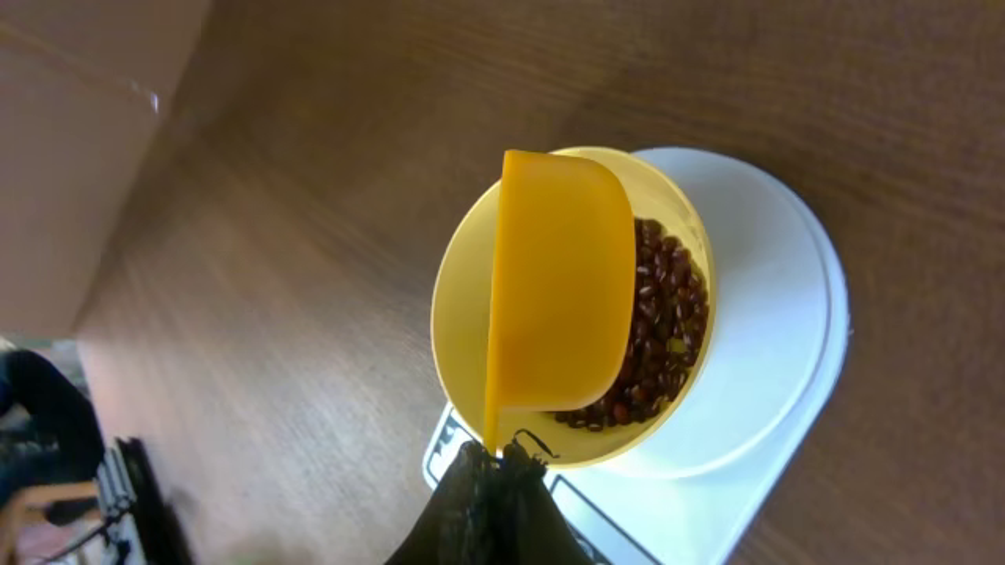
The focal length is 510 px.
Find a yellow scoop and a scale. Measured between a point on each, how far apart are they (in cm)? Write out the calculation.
Yellow scoop: pixel (562, 267), depth ≈ 10.2 cm
Scale: pixel (657, 507), depth ≈ 20.9 cm
Gap across the image ≈ 10.9 cm
Depth gap = 20.9 - 10.2 = 10.7 cm
Total distance = √(gap across the image² + depth gap²) = √(10.9² + 10.7²) = 15.3 cm
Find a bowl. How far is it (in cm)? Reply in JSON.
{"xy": [459, 328], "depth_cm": 22.8}
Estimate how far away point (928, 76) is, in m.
0.206
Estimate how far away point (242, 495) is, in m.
0.428
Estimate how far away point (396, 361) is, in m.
0.351
